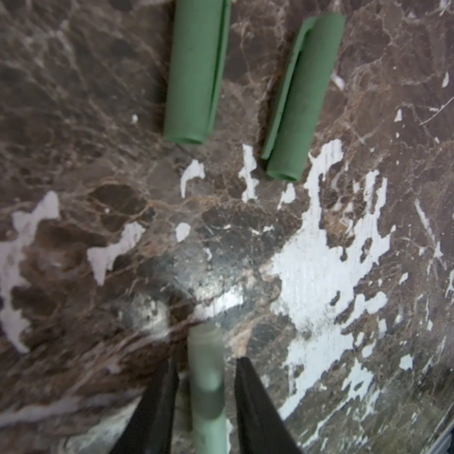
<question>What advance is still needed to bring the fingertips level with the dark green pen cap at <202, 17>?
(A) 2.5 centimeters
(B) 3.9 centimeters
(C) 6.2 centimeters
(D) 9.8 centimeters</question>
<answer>A</answer>
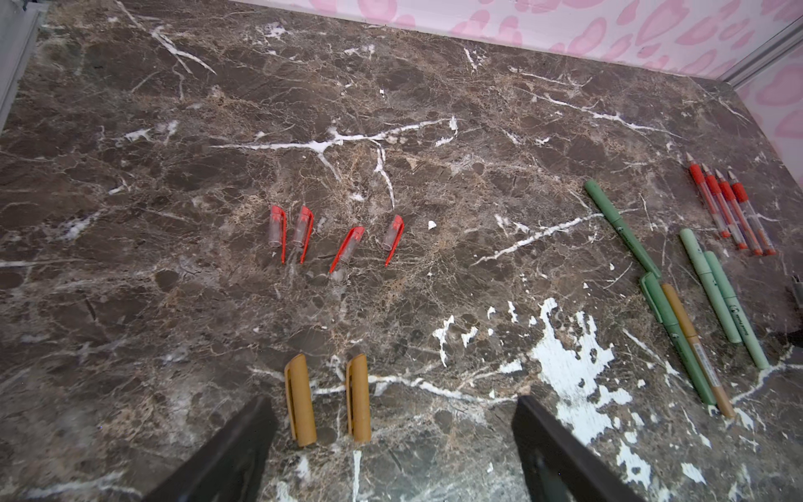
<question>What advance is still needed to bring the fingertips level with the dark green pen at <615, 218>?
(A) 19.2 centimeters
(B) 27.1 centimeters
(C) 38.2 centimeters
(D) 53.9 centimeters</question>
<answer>B</answer>
